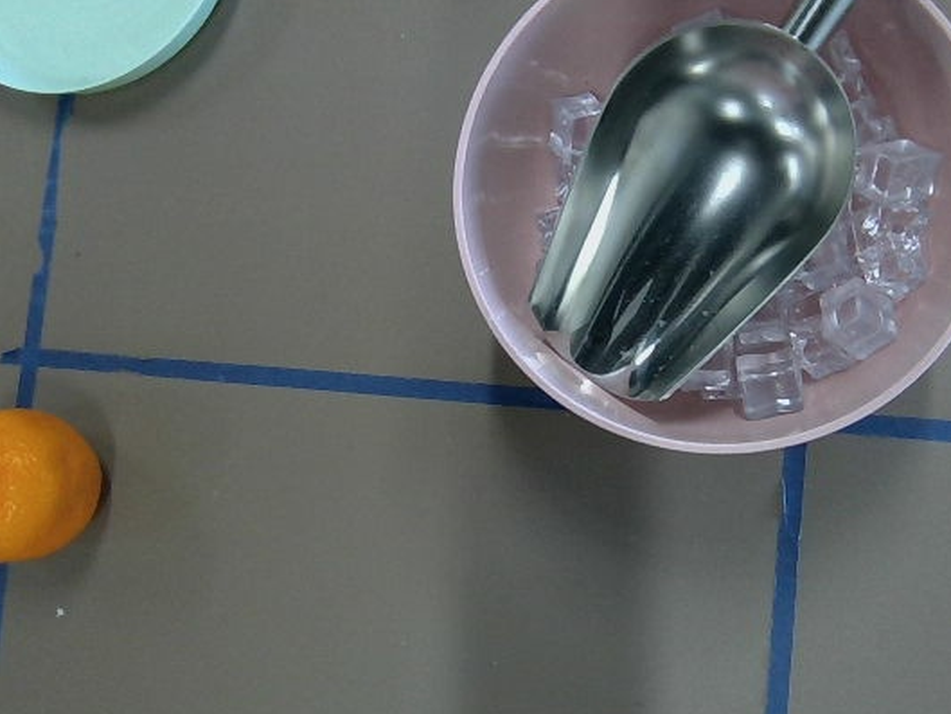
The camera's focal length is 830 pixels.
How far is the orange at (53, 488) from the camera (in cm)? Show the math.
Real size ≈ 6.8 cm
Edges: (53, 414), (53, 553)
Size in the image = 553 - 414 = 139 px
Depth = focal length × real size / size in the image = 830 × 6.8 / 139 = 40.6 cm
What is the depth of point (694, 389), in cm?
34.7
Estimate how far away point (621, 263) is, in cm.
32.8
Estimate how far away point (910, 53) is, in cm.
32.0
